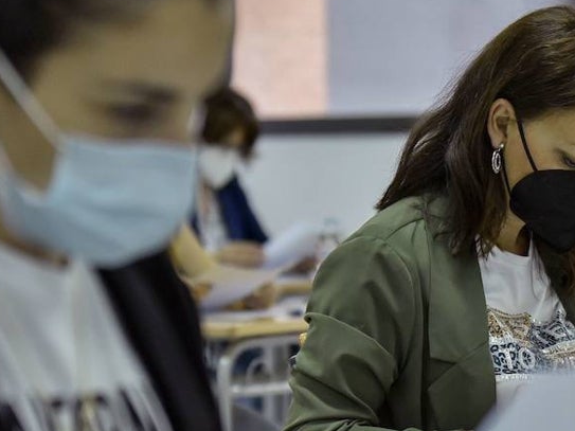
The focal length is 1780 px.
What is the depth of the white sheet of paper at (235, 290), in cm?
443.4
